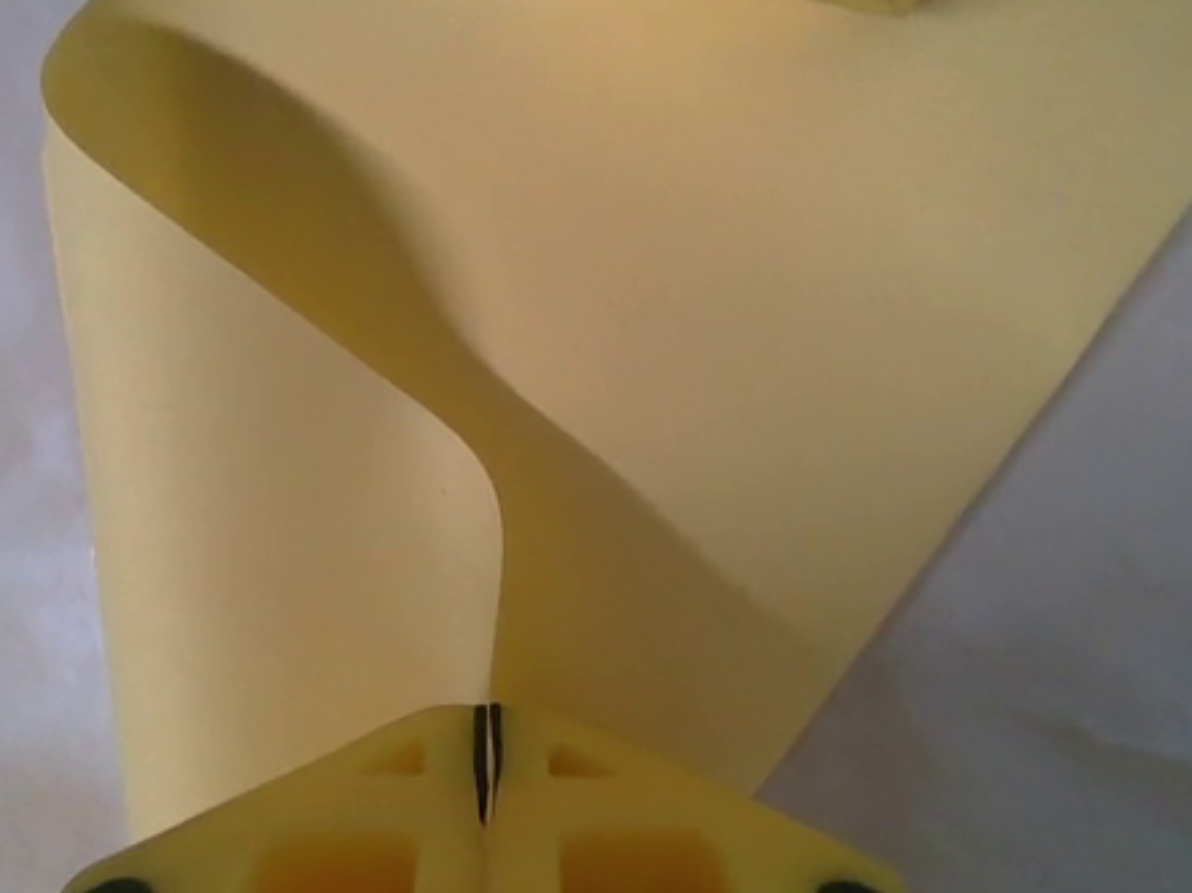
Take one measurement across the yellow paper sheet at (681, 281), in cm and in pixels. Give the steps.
Physical span ≈ 10.6 cm
Endpoints: (77, 360), (1176, 217)
Span in pixels = √((1176 − 77)² + (360 − 217)²) = 1108 px
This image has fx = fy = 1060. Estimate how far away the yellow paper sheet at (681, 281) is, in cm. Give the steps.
Distance from the camera = focal length × physical span ÷ span in pixels = 1060 × 10.6 ÷ 1108 = 10.1 cm
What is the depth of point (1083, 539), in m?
0.09
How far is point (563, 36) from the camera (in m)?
0.10
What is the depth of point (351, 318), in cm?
10.6
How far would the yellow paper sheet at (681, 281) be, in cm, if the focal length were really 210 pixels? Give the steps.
Distance from the camera = focal length × physical span ÷ span in pixels = 210 × 10.6 ÷ 1108 = 2.0 cm
